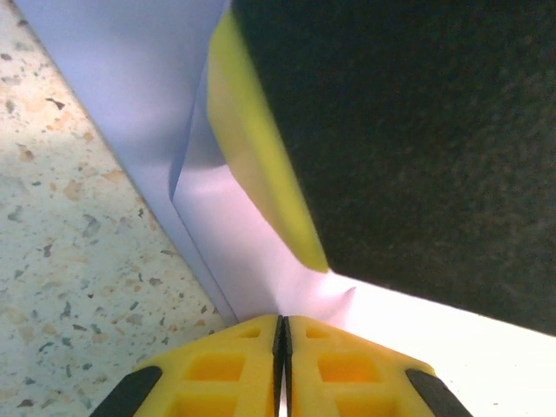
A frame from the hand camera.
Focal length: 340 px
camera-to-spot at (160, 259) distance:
0.083 meters
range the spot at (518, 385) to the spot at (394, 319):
0.072 meters
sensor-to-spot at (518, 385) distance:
0.134 meters
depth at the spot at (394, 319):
0.110 meters
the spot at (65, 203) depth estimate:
0.075 meters
